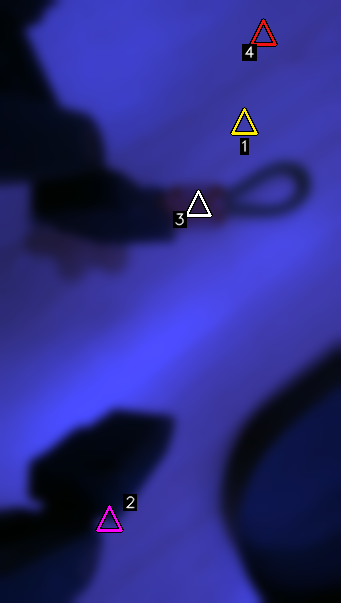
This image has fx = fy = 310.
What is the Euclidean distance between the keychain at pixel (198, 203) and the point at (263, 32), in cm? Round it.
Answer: Around 13 centimetres, point to point.
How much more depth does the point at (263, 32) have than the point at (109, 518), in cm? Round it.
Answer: About 13 centimetres.
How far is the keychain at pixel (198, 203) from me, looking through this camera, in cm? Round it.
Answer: I'd estimate 19 centimetres.
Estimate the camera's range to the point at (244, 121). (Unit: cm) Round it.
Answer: It's roughly 20 centimetres from the lens.
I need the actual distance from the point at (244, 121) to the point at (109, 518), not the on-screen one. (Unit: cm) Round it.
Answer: It's about 22 centimetres.
